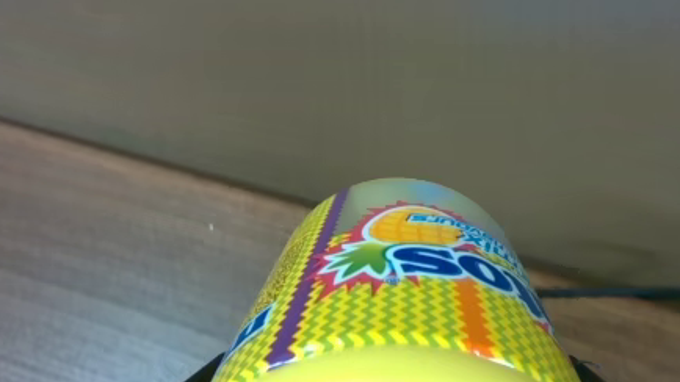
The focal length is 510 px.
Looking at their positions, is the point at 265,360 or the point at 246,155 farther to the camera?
the point at 246,155

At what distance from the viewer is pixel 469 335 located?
0.063 meters

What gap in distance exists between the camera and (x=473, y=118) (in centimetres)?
23.5

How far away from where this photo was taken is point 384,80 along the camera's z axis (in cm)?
24.1

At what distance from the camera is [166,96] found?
0.327 metres

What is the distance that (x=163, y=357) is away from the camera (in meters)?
0.291

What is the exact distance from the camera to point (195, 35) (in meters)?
0.274

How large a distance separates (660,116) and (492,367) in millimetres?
179

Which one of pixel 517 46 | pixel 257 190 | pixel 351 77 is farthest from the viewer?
pixel 257 190

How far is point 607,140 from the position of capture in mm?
210

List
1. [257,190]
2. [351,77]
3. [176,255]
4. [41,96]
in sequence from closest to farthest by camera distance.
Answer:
[351,77], [176,255], [257,190], [41,96]

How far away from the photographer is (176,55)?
0.964 ft

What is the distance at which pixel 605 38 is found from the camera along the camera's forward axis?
0.177 m

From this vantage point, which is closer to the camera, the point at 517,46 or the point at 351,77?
the point at 517,46

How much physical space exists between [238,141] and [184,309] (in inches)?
4.23

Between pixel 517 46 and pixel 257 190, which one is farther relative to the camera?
pixel 257 190

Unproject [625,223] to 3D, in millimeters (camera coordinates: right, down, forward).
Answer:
(144, 16, 242)

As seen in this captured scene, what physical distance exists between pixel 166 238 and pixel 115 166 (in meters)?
0.085

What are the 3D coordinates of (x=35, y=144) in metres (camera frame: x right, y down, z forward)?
(-0.230, -0.035, 0.414)

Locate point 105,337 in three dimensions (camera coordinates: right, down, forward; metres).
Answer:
(-0.131, 0.083, 0.303)

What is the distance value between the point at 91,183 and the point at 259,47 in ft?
0.627

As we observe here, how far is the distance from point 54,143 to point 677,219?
1.394ft

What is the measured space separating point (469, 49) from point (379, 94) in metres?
0.056
